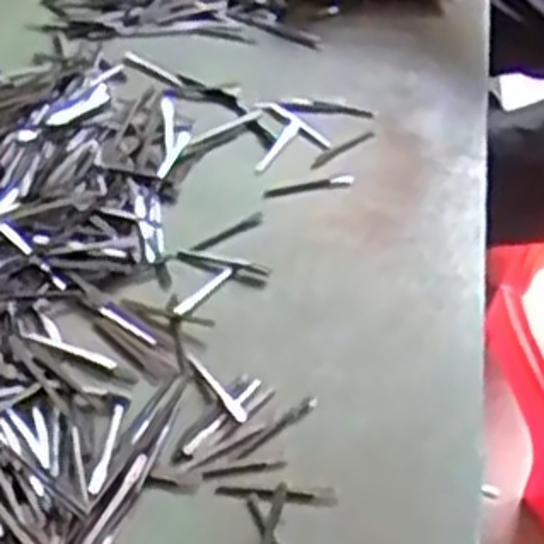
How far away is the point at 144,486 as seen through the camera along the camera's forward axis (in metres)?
0.585

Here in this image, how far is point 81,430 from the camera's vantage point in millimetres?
607

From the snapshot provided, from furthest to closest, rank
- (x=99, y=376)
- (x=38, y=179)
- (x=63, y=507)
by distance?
1. (x=38, y=179)
2. (x=99, y=376)
3. (x=63, y=507)

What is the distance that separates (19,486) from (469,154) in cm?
44.3

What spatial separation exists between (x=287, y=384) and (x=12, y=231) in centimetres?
22.0

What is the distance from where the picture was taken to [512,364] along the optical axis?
1.359m

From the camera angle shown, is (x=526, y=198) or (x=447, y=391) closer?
(x=447, y=391)

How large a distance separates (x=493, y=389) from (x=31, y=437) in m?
0.910

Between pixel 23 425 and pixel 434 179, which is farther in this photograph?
pixel 434 179

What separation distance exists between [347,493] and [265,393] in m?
0.082

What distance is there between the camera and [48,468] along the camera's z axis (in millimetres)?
585

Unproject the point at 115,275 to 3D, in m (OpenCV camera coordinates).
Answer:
(-0.104, 0.002, 0.709)

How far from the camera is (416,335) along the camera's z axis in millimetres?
688

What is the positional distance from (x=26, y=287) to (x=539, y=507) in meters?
0.869

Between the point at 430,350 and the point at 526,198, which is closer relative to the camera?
the point at 430,350

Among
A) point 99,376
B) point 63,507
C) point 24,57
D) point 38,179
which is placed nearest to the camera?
point 63,507

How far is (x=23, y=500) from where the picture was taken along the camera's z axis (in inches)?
22.05

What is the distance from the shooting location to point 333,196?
790 millimetres

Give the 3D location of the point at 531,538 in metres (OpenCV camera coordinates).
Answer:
(0.305, 0.313, 1.267)

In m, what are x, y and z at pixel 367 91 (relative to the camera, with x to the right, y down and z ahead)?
(0.081, -0.153, 0.895)

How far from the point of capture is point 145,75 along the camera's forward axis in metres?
0.901

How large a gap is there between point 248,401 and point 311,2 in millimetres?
508

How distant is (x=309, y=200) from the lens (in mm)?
785
